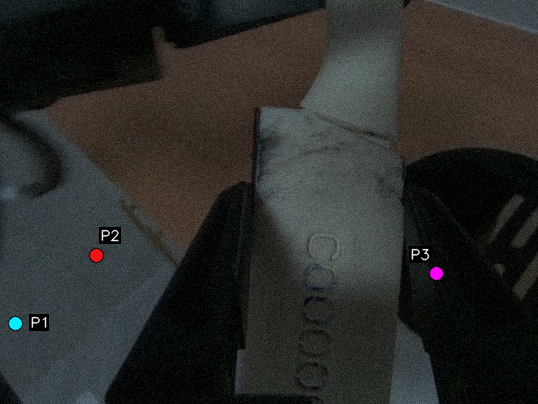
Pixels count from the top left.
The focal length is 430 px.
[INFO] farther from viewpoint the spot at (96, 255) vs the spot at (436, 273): spot at (96, 255)
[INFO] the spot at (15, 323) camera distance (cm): 120
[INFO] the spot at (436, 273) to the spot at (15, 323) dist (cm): 136
